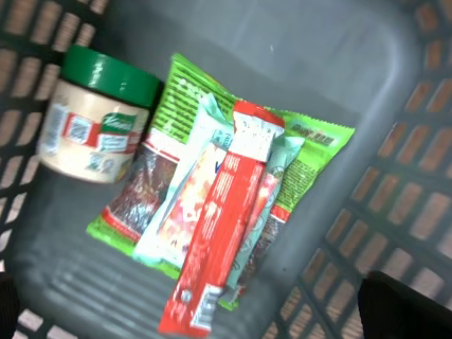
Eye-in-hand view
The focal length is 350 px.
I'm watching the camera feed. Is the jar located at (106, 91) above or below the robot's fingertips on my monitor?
Above.

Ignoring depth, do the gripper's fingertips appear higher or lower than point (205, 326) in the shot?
Higher.

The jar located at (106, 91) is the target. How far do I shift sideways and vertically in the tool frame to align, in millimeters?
Left: 52 mm, up: 20 mm.

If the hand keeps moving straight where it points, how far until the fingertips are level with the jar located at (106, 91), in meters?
Approximately 0.144 m.

